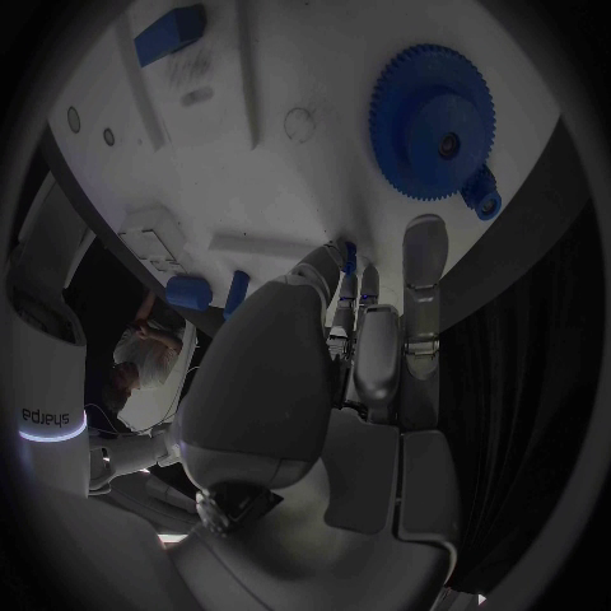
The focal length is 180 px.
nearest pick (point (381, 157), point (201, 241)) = point (381, 157)
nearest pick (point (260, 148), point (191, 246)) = point (260, 148)
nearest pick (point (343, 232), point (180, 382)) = point (343, 232)
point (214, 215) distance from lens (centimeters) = 12
